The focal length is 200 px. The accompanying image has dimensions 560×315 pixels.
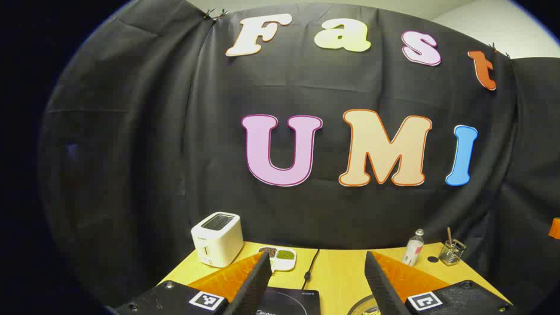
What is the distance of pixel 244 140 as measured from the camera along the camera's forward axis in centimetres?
73.4

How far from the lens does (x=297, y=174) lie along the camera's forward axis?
2.245 ft

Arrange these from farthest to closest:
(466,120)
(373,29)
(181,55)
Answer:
(181,55) → (373,29) → (466,120)

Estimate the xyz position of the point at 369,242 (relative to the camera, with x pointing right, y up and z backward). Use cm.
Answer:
(34.6, -39.4, -63.8)

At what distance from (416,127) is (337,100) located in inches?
12.29

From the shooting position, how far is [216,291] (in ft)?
0.25

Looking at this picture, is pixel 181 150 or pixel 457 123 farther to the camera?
pixel 181 150

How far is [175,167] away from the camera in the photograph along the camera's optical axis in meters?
0.77

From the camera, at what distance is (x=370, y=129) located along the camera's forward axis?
1.968 feet

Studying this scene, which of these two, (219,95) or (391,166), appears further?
(219,95)

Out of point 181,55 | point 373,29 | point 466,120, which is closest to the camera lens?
point 466,120

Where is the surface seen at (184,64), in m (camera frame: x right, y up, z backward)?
(-0.485, 0.505, -0.737)

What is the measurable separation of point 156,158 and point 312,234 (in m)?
0.74

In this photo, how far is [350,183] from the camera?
2.058 ft

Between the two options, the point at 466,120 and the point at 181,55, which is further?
the point at 181,55

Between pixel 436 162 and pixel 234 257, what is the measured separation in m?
0.87

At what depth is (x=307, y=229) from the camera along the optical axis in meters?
0.69

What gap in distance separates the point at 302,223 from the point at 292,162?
0.27 metres

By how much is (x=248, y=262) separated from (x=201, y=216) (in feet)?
2.55

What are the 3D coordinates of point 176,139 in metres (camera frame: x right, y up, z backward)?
(-0.472, 0.097, -0.770)

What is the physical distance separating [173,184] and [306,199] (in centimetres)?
59.2

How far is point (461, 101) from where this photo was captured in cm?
48.8

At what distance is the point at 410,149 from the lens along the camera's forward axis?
0.56 metres
